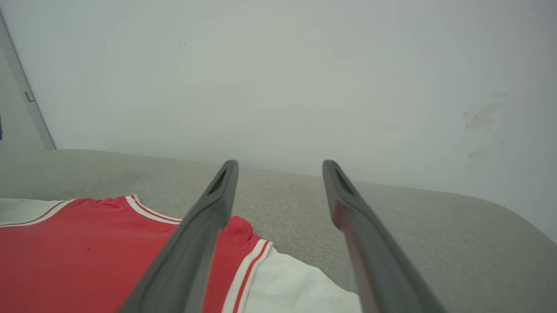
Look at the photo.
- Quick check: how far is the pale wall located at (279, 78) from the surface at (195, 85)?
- approx. 23.7 centimeters
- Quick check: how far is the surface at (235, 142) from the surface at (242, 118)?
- approx. 8.0 centimeters
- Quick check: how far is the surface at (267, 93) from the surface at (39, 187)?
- approx. 49.0 centimeters
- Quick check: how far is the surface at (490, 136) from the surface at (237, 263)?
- approx. 63.0 centimeters
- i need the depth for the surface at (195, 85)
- approx. 58.5 centimeters
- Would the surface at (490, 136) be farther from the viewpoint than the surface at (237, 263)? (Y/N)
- Y
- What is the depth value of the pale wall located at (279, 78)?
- approx. 53.2 centimeters
